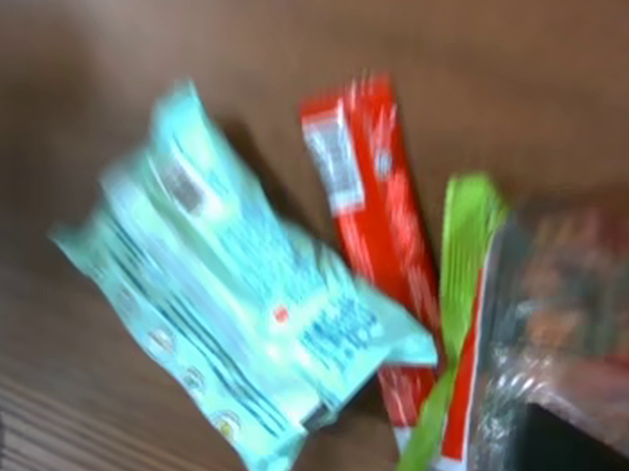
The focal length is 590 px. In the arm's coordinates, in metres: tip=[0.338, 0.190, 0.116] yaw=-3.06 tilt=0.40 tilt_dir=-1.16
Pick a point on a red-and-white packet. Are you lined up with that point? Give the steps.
Red-and-white packet: pixel (353, 135)
Going straight down, the gripper lands at: (297, 302)
Offset right in the image ≈ 0.019 m
Offset up in the image ≈ 0.059 m
Image right, in the arm's axes = (cos(yaw), sin(yaw)) = (cos(-3.06), sin(-3.06)) = (-0.997, -0.082)
Image up, in the arm's axes = (-sin(yaw), cos(yaw)) = (0.082, -0.997)
Move = offset right × image right + offset up × image up = 0.019 × (-0.997, -0.082) + 0.059 × (0.082, -0.997) = (-0.014, -0.060) m
Goal = tip + move = (0.338, 0.190) + (-0.014, -0.060) = (0.324, 0.130) m
Length of the move = √((-0.014)² + (-0.060)²) = 0.062 m
Lined up (within 0.02 m)? 0.062 ≥ 0.02, so no
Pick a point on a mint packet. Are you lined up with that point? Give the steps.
Mint packet: pixel (241, 301)
Going straight down, the gripper lands at: (297, 302)
Offset right in the image ≈ -0.019 m
Offset up in the image ≈ 0.001 m
Image right, in the arm's axes = (cos(yaw), sin(yaw)) = (cos(-3.06), sin(-3.06)) = (-0.997, -0.082)
Image up, in the arm's axes = (-sin(yaw), cos(yaw)) = (0.082, -0.997)
Move = offset right × image right + offset up × image up = -0.019 × (-0.997, -0.082) + 0.001 × (0.082, -0.997) = (0.019, 0.001) m
Goal = tip + move = (0.338, 0.190) + (0.019, 0.001) = (0.357, 0.191) m
Length of the move = √(0.019² + 0.001²) = 0.019 m
Lined up (within 0.02 m)? 0.019 < 0.02, so yes
